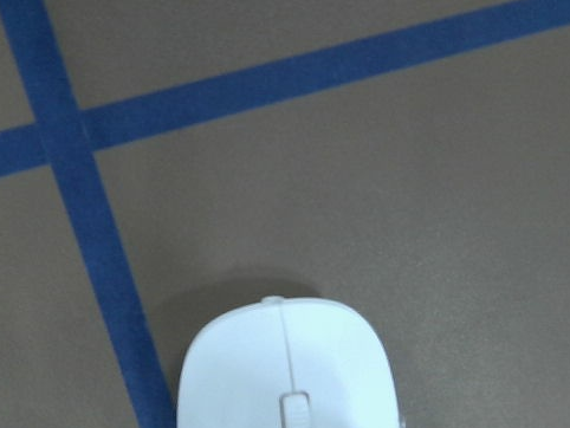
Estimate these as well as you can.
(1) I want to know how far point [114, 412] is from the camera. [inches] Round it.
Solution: 6
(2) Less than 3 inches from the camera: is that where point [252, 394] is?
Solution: No.
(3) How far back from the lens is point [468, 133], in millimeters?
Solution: 163
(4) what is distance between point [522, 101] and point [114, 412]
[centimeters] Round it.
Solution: 15
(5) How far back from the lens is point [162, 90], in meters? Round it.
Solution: 0.14
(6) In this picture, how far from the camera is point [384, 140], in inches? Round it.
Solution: 6
